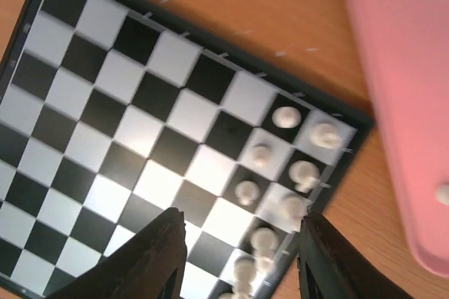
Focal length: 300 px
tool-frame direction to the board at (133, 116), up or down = down
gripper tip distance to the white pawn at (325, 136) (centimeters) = 14.4
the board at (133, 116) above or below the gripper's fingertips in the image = above
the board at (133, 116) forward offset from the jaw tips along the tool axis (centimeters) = 14.1
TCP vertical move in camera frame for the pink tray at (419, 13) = up
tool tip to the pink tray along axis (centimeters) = 16.8
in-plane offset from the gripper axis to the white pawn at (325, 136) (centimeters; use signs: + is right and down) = [5.8, 3.6]
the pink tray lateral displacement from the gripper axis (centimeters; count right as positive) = 12.9
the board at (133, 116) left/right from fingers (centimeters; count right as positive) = -8.9
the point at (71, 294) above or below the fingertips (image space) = below
